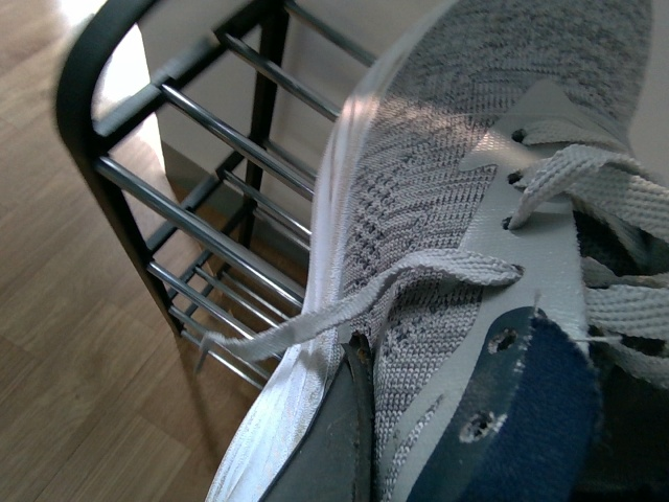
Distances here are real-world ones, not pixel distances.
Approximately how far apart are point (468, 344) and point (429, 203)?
0.040m

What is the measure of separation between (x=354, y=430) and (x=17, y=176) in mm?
868

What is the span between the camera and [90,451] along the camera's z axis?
58.3cm

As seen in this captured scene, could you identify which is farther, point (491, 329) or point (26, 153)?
point (26, 153)

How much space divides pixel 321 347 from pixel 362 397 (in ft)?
0.097

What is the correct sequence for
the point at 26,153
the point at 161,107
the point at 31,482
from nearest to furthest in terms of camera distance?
the point at 161,107
the point at 31,482
the point at 26,153

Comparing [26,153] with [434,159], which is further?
[26,153]

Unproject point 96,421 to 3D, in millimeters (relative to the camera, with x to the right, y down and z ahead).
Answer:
(-345, 239, 601)

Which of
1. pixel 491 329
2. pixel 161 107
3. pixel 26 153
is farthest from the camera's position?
pixel 26 153

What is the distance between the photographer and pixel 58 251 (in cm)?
68.6

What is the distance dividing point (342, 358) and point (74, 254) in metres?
0.744

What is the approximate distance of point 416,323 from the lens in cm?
8.1

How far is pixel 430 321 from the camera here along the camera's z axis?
8.0cm

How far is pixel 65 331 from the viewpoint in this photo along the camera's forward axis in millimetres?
640

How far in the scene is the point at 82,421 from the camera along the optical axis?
1.952ft

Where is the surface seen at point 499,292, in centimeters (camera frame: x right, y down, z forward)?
(3.0, 0.6, 7.5)

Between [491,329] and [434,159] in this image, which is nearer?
[491,329]

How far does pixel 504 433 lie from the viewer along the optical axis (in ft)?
0.178

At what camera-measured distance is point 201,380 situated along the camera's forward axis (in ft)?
2.194

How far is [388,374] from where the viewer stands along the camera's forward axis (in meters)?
0.080

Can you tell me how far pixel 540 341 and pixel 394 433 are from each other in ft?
0.094

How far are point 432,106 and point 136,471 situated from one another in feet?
2.181

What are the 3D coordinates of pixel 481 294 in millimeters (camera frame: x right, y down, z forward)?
(27, 7, 77)
